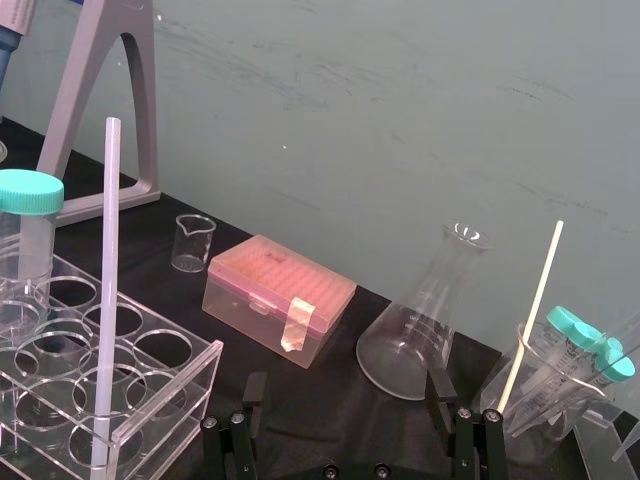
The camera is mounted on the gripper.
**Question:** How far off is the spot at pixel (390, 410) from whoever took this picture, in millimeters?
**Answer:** Maybe 326 mm.

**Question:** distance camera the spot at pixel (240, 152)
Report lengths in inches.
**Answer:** 30.8 in.

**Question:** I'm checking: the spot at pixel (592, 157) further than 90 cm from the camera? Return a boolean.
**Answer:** False

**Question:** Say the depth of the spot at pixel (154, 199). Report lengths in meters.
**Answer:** About 0.512 m from the camera.

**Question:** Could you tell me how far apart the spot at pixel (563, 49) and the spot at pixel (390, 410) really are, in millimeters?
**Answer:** My estimate is 556 mm.

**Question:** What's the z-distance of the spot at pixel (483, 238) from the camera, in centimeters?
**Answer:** I'd estimate 32.1 cm.

